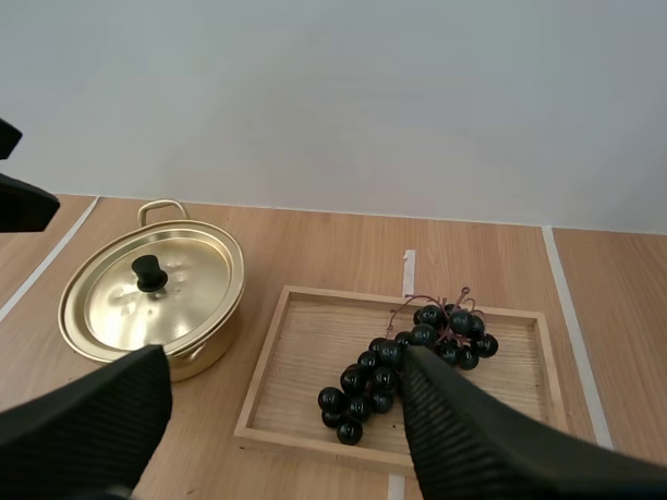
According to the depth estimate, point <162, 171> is 560 millimeters from the camera.
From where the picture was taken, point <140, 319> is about 363 millimeters away.
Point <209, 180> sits 558 millimeters from the camera.
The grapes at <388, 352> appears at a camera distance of 341 millimeters.
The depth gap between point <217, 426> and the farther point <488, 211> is 150 millimeters.
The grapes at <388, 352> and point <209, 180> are 347 millimeters apart.
